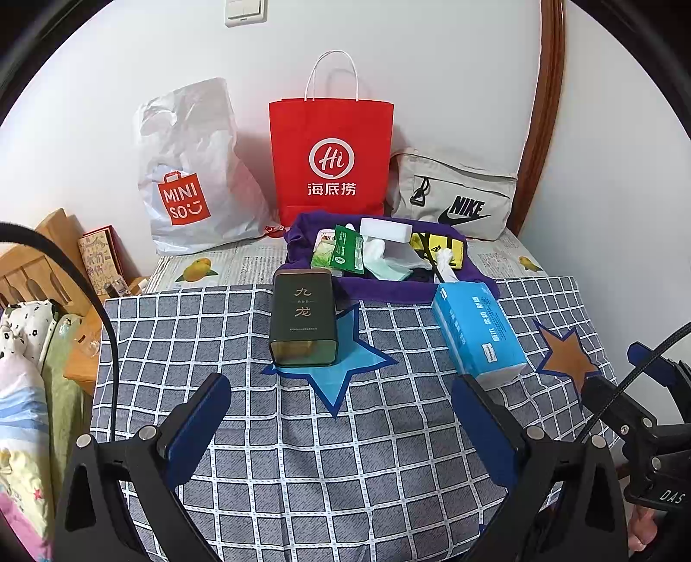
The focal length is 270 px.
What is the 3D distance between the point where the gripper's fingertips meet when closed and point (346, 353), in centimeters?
22.4

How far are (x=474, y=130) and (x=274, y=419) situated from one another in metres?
0.79

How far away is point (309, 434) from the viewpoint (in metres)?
0.27

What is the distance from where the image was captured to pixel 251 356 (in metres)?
0.33

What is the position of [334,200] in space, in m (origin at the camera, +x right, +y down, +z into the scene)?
(-0.014, -0.205, 0.518)

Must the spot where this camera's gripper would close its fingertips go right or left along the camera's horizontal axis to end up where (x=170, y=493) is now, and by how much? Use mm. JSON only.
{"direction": "left", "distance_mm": 40}

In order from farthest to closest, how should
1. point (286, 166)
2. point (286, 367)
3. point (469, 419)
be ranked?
point (286, 166)
point (286, 367)
point (469, 419)

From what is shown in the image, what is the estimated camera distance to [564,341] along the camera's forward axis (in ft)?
1.21

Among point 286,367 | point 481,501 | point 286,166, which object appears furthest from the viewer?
point 286,166

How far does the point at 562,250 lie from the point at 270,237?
80.0 centimetres

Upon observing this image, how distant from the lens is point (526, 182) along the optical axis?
626 millimetres

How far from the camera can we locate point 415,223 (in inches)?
21.13

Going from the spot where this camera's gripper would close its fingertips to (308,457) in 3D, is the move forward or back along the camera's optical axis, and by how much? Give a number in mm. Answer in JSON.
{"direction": "forward", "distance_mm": 120}

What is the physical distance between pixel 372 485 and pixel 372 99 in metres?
0.71

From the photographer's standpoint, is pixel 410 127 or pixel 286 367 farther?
pixel 410 127

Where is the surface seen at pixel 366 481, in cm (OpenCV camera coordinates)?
(2.8, 19.4, 23.6)

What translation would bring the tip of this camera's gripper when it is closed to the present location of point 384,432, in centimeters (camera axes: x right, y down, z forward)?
(5.0, 11.5, 14.1)

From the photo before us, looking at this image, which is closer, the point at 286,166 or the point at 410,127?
the point at 286,166

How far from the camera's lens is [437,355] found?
1.159 ft

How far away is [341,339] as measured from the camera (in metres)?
0.37

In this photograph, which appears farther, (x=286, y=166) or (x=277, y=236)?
(x=277, y=236)

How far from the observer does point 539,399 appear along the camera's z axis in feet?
0.92

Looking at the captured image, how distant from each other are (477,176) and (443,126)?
170mm

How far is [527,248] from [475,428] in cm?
88.5

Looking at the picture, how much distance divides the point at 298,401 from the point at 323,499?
0.400 ft

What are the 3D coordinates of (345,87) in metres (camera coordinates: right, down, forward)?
(0.010, -0.474, 0.454)

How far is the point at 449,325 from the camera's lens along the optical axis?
35.1 cm
